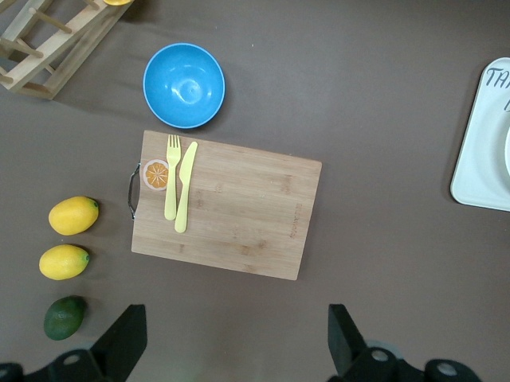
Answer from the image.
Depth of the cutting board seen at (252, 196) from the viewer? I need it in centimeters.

About 57.9 cm.

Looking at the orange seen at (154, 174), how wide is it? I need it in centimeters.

I'd put it at 4.7 cm.

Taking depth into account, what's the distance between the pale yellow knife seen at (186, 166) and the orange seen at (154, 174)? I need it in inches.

About 2.4 in, straight-line.

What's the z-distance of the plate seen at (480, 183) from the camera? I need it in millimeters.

It's 587 mm away.

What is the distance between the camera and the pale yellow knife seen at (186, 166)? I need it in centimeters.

Somewhere near 56.6 cm.

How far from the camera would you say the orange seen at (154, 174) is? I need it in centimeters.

57.0 cm or so.

